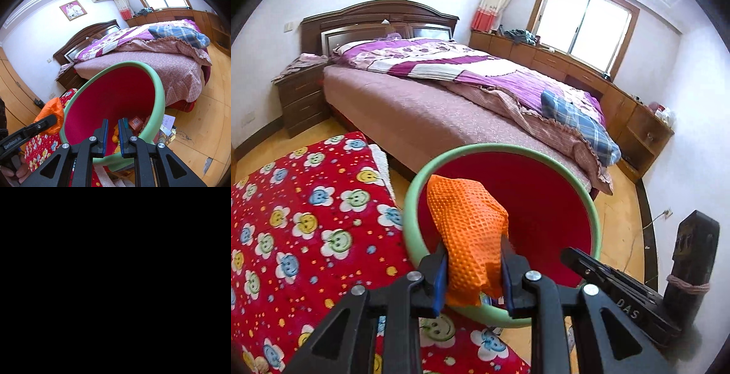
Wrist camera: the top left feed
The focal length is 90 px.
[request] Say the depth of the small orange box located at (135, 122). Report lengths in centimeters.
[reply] 32.3cm
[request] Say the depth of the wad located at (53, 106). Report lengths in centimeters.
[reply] 13.9cm
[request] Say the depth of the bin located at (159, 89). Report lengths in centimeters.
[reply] 11.7cm
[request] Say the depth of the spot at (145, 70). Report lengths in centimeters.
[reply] 16.1cm
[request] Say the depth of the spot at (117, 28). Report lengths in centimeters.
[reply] 207.4cm
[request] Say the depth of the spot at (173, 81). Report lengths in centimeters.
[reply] 33.8cm
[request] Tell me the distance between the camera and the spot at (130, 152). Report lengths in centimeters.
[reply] 6.7cm
